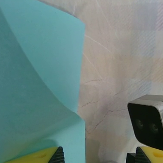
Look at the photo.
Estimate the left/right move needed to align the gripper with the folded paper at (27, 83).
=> Just about 3.3 cm left.
